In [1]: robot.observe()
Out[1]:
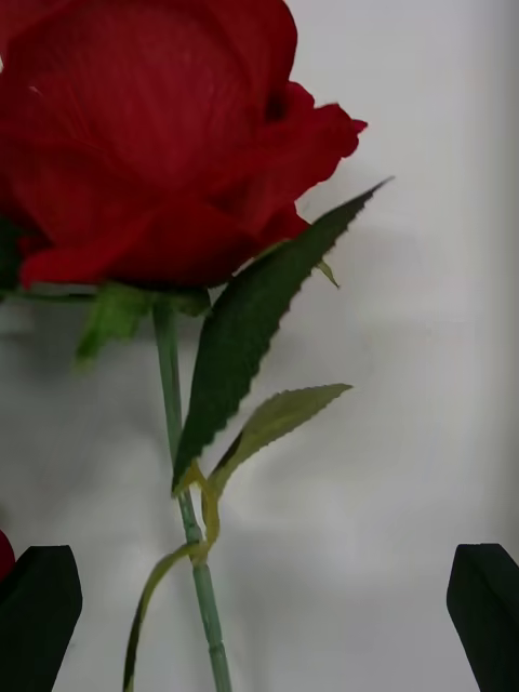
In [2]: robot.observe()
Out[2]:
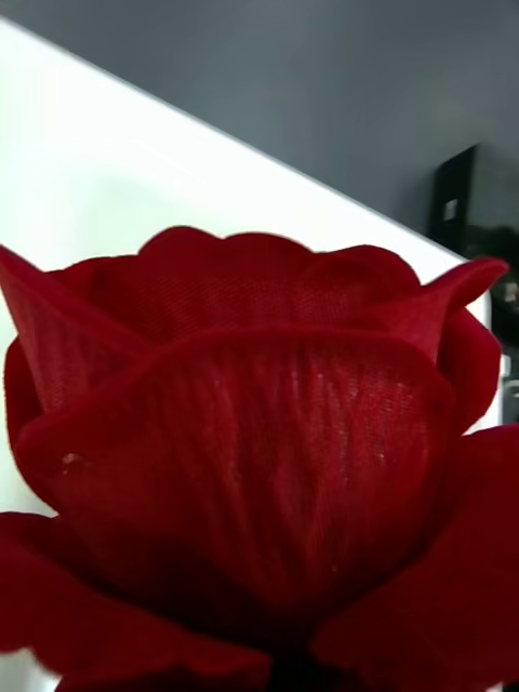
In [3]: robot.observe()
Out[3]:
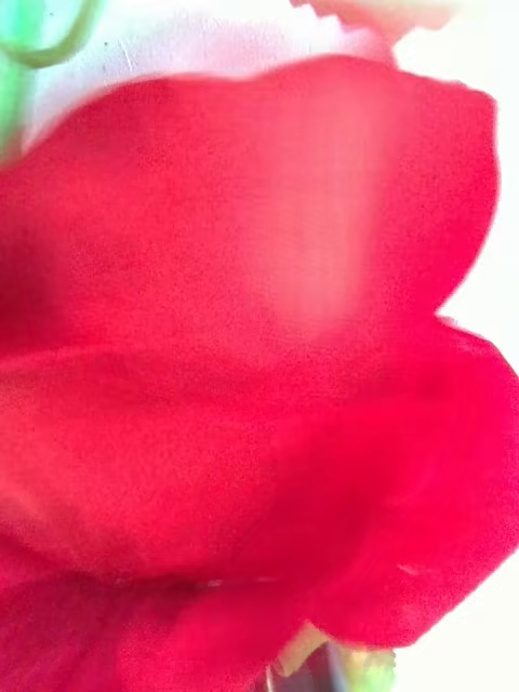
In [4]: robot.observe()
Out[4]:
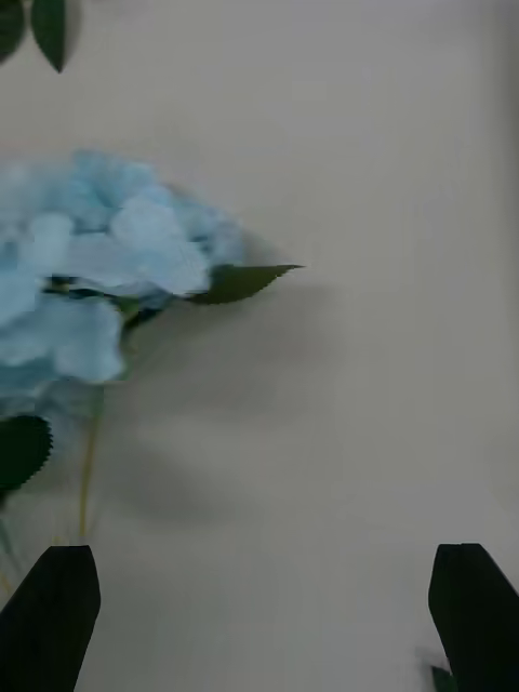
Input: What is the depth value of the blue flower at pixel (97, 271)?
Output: Roughly 19.2 centimetres.
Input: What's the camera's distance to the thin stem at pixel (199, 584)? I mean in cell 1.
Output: Roughly 15.2 centimetres from the viewpoint.
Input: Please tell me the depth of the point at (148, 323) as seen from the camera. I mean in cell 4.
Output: 29.2 centimetres from the camera.
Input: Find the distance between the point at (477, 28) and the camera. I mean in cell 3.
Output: About 7.3 centimetres from the camera.
